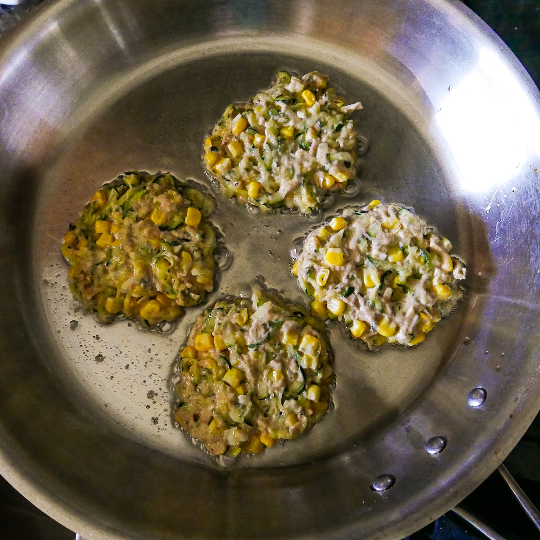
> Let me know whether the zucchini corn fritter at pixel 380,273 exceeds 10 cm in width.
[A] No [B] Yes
A
